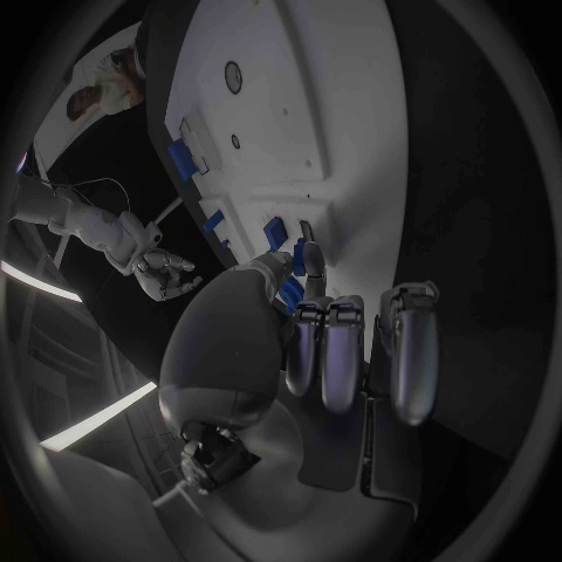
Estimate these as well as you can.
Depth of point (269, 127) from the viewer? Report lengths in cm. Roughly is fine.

9 cm

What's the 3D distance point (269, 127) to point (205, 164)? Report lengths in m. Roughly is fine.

0.12 m

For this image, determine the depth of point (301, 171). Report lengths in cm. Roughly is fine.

10 cm

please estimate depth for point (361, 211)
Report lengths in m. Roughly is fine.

0.09 m

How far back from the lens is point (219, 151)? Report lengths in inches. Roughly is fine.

7 in

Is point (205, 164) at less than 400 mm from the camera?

Yes

